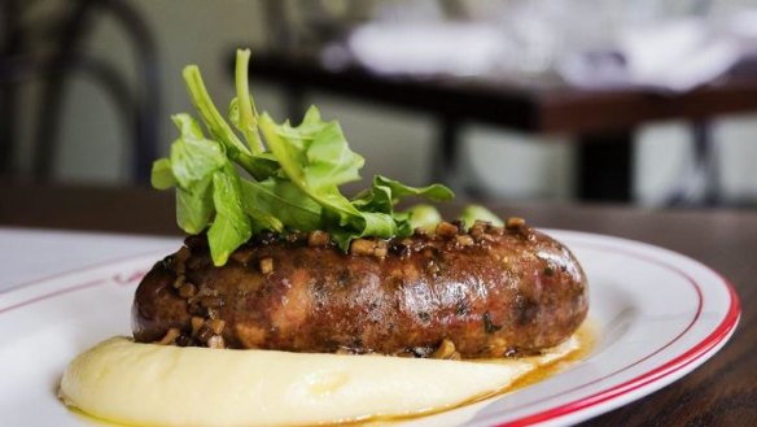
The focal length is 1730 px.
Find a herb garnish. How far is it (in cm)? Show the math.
Location: (274, 177)
Endpoints: (173, 148), (450, 197)
Size in pixels = sqrt((450 - 173)**2 + (197 - 148)**2) = 281 px
Actual size ~ 7.7 cm
Depth = focal length * actual size / size in pixels = 1730 * 7.7 / 281 = 47.4 cm
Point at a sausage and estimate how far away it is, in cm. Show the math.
Location: (370, 293)
Endpoints: (136, 297), (587, 290)
Size in pixels = sqrt((587 - 136)**2 + (297 - 290)**2) = 451 px
Actual size ~ 12.6 cm
Depth = focal length * actual size / size in pixels = 1730 * 12.6 / 451 = 48.3 cm
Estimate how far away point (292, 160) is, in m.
0.468
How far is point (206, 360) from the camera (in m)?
0.465
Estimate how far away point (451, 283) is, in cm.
48.5
